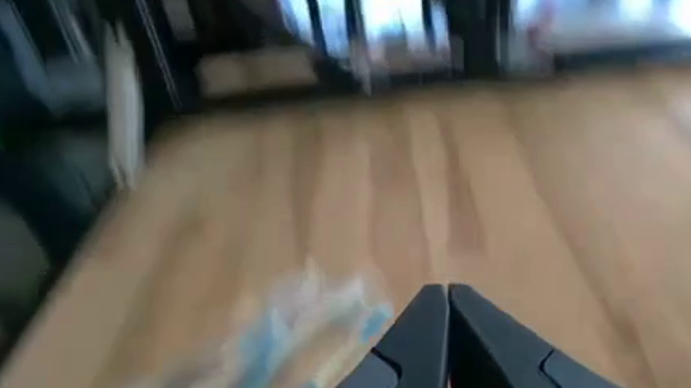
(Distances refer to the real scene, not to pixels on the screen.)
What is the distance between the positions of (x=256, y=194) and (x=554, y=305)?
0.275 metres

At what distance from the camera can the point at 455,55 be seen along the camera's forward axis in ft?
1.909

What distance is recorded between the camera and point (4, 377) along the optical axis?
340 mm

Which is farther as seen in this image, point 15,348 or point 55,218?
point 55,218

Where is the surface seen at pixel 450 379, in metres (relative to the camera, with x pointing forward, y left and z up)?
(0.090, -0.019, -0.033)

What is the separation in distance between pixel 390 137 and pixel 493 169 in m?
0.120

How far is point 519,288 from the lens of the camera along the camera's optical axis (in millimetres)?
323

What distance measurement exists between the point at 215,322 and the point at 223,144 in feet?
0.866

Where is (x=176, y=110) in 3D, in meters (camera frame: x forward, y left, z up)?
(0.619, 0.187, 0.093)

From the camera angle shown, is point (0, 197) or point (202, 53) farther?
point (202, 53)

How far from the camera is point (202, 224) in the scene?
17.61 inches

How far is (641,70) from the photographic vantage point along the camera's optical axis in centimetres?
56.4

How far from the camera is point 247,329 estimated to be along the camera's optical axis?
33.5 cm

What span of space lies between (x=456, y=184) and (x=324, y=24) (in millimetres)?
242

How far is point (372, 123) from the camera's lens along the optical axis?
559 mm

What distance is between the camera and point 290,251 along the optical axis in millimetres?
395

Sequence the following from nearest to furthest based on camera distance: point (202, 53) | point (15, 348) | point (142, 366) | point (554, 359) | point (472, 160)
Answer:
point (554, 359)
point (142, 366)
point (15, 348)
point (472, 160)
point (202, 53)

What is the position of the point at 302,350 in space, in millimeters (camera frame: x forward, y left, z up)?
(310, 25, -93)

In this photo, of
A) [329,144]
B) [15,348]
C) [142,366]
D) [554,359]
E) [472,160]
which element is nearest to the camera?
[554,359]

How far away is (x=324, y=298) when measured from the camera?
1.136 ft

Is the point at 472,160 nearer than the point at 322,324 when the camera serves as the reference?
No

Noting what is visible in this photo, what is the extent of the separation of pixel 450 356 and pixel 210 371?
25.5cm

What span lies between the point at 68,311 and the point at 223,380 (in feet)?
0.487
